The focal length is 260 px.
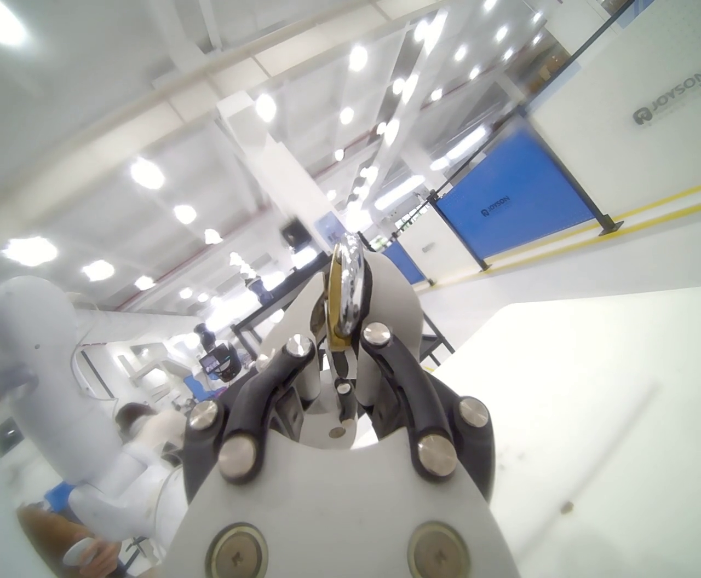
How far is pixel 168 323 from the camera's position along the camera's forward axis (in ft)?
17.200

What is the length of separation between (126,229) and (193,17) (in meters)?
2.525

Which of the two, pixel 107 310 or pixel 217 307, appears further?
pixel 217 307

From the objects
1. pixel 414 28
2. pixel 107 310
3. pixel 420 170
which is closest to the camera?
pixel 414 28

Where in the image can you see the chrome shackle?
[350,273]

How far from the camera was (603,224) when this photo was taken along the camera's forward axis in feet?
6.181

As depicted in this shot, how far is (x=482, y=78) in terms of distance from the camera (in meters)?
4.647

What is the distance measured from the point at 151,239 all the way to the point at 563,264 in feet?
15.846

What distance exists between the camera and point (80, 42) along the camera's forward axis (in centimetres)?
162.8

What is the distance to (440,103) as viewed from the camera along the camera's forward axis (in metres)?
4.674

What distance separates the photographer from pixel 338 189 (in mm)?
5651

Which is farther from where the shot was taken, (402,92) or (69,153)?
(402,92)

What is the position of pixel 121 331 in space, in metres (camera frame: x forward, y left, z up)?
(4.245, 3.789, -0.914)

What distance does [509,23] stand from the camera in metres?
3.868

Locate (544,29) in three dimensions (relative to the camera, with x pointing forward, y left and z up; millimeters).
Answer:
(3860, -3213, 4043)

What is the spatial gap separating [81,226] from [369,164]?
485.8 centimetres

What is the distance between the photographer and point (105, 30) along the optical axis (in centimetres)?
168.1

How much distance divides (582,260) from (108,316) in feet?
19.464
